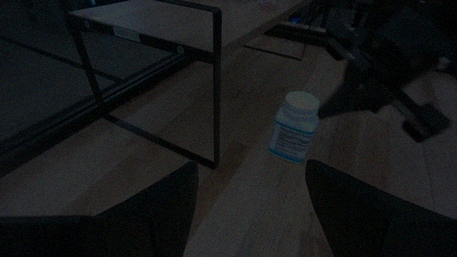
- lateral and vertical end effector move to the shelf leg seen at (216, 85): 0.9 inches to the left and 0.8 inches up
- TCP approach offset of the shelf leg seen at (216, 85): 5.1 inches
